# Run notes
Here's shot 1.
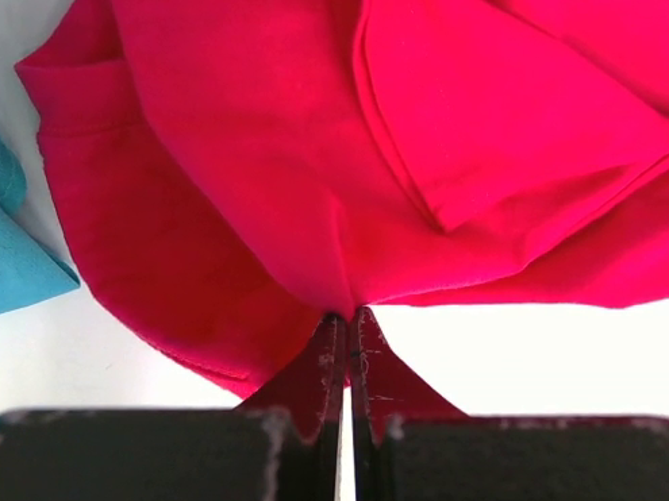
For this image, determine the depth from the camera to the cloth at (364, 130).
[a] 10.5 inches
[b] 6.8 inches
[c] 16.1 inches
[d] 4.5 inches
[b]

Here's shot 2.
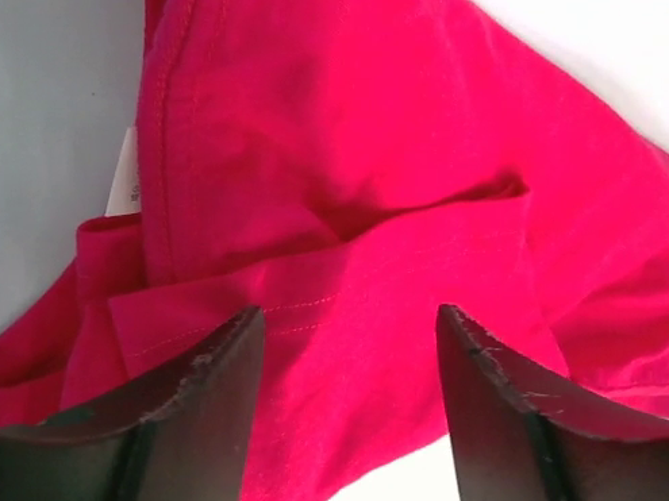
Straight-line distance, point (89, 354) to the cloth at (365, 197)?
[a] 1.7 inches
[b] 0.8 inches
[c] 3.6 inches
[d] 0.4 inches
[c]

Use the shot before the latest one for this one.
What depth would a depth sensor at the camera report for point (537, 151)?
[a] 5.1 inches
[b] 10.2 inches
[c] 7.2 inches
[c]

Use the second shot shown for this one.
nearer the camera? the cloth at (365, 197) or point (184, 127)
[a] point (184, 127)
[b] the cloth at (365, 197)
[a]

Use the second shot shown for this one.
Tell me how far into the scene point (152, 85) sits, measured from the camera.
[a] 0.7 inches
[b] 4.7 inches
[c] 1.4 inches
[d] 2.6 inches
[b]

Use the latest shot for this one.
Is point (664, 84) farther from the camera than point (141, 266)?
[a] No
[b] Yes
[b]

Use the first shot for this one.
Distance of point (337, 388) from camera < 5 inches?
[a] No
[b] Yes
[b]

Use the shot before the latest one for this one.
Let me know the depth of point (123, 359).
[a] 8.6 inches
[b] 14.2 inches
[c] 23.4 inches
[a]

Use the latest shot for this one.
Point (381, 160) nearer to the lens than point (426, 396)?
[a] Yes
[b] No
[a]

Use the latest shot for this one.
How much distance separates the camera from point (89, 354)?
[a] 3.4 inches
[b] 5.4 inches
[b]

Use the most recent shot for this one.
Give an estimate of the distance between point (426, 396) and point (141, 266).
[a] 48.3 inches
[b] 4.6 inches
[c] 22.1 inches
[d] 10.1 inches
[b]

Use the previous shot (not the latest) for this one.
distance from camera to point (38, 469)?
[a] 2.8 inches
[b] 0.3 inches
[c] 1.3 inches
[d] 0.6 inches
[c]

